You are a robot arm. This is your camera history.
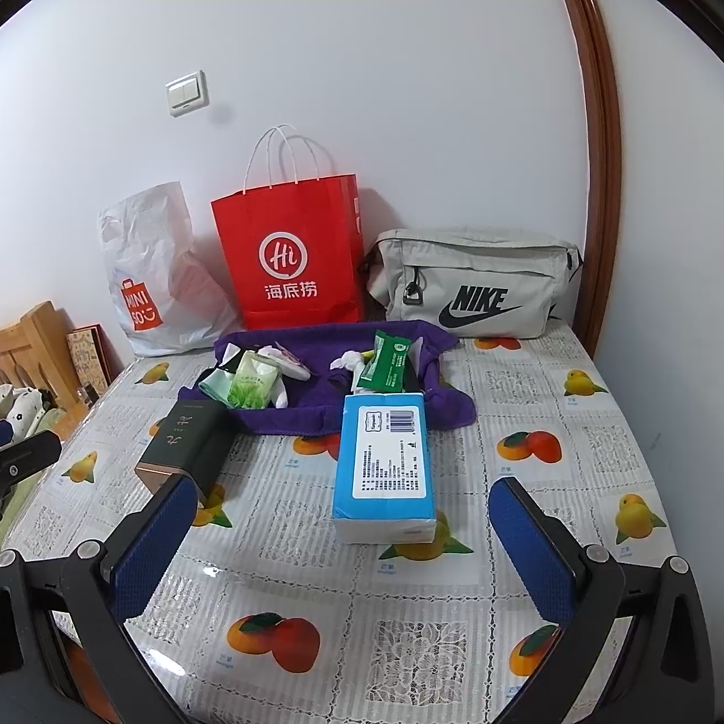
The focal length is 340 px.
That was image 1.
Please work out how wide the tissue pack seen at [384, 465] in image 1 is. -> 87 mm
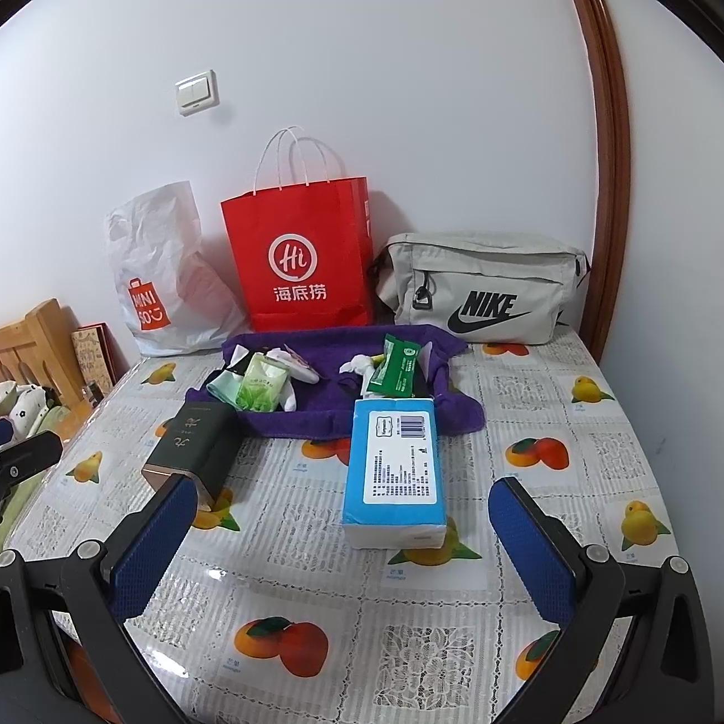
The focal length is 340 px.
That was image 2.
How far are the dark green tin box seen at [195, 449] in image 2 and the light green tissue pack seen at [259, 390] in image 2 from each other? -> 125 mm
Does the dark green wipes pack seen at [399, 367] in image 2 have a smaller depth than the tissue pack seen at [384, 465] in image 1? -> No
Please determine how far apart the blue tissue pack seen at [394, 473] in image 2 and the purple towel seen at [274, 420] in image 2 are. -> 178 mm
